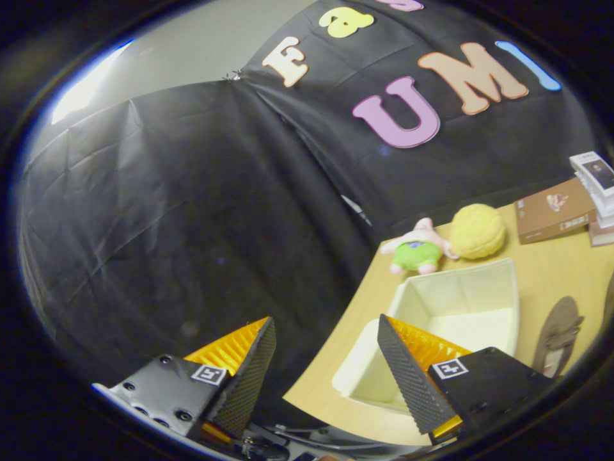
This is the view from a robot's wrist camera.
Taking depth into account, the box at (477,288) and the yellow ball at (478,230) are 21.0 cm apart.
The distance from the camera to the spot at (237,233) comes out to 68.4 cm.
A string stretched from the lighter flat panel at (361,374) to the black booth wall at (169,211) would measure 67.9 cm.
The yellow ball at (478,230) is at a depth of 38.9 cm.
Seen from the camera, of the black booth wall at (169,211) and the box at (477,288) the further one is the black booth wall.
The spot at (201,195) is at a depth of 64.3 cm.
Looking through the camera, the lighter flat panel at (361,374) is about 21.5 cm away.
